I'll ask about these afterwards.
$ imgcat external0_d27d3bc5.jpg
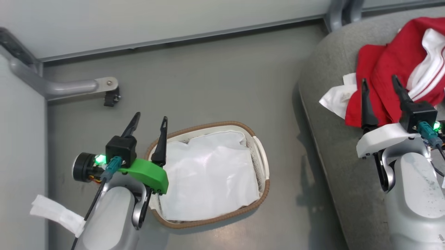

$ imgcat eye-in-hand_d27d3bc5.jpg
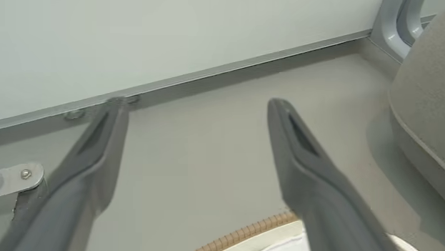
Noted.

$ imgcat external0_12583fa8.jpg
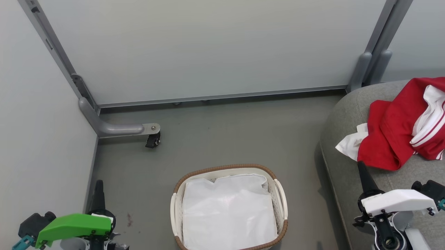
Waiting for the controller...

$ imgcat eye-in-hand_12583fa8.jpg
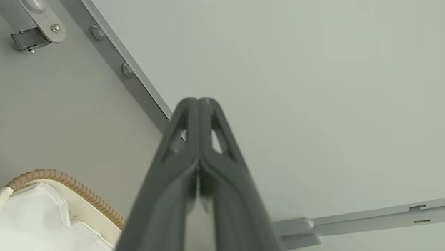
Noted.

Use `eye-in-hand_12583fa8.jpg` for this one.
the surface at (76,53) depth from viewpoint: 68.6 centimetres
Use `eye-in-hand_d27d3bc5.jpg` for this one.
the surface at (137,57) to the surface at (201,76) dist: 14.3 centimetres
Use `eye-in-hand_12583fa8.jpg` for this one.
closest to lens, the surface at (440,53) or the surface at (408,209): the surface at (440,53)
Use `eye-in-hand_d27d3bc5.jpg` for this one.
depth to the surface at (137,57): 58.2 centimetres
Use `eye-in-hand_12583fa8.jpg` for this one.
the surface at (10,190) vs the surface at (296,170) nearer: the surface at (10,190)
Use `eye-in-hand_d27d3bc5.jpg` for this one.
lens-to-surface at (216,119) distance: 69.4 centimetres
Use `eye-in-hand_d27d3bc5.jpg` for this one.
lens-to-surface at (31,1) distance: 44.0 centimetres
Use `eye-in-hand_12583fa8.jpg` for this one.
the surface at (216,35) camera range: 65.4 centimetres
